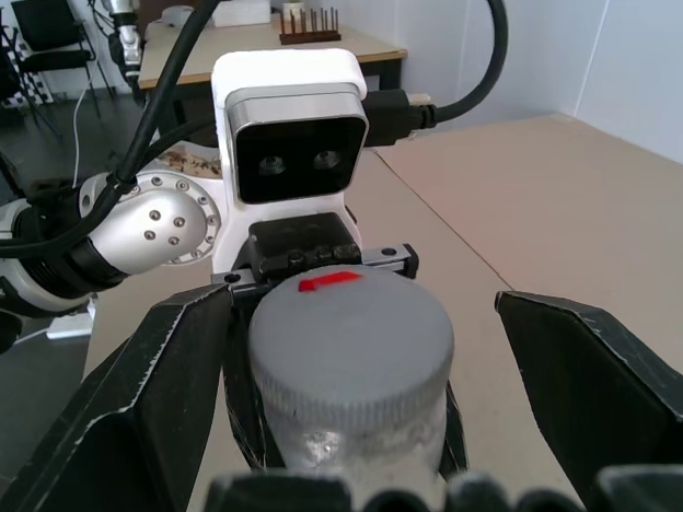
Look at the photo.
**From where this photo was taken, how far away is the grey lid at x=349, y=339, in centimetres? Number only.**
8.9

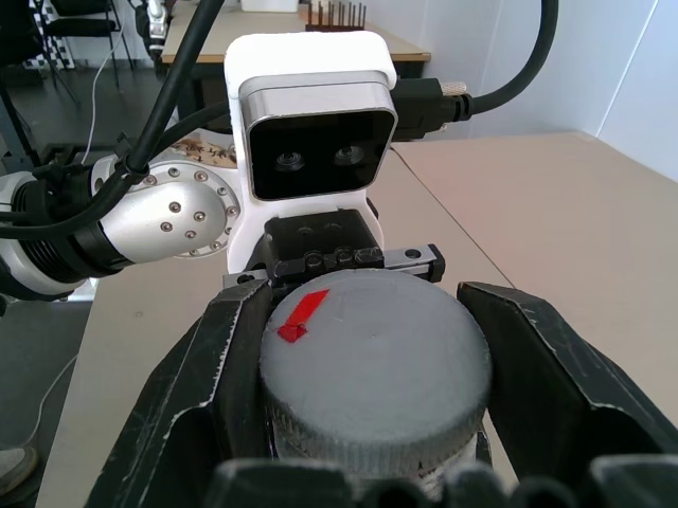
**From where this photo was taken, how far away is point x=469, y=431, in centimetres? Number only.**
7.2

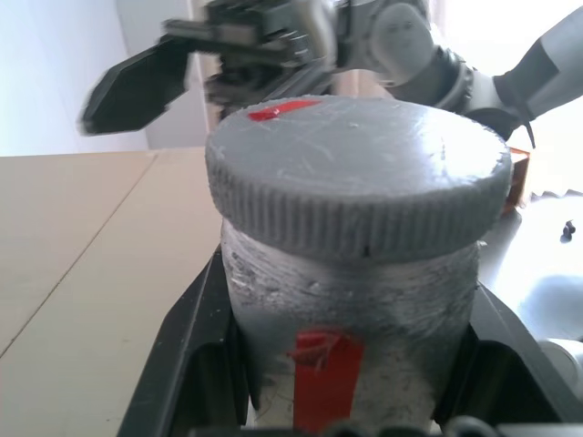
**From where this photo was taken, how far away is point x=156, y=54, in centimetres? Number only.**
14.9

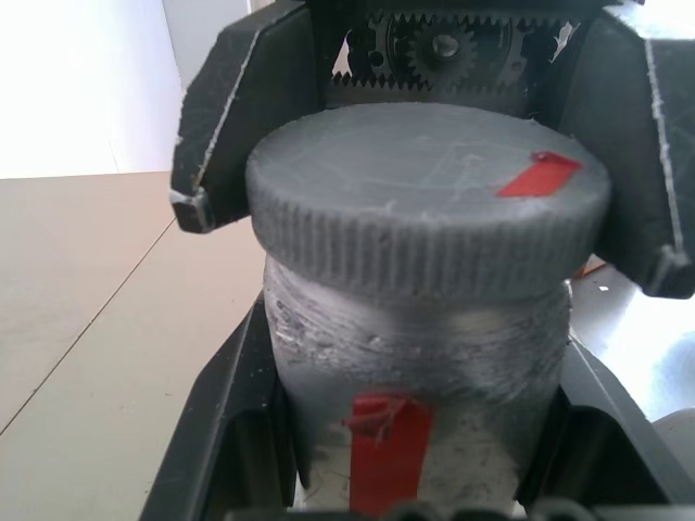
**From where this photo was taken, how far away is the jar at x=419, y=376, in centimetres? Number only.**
5.4

